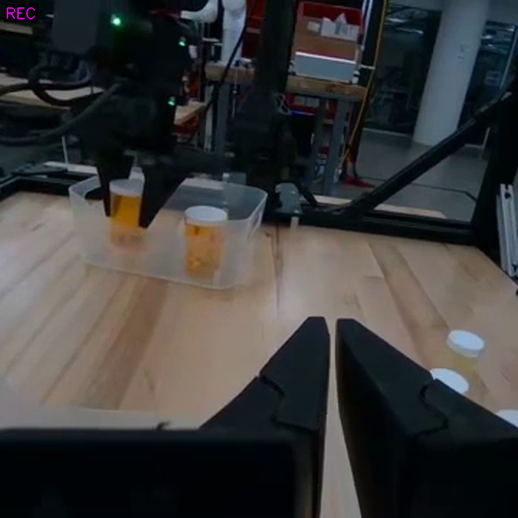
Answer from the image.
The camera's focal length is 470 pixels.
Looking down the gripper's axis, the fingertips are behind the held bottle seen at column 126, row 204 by 15.5 inches.
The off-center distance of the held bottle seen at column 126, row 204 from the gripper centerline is 7.6 inches left.
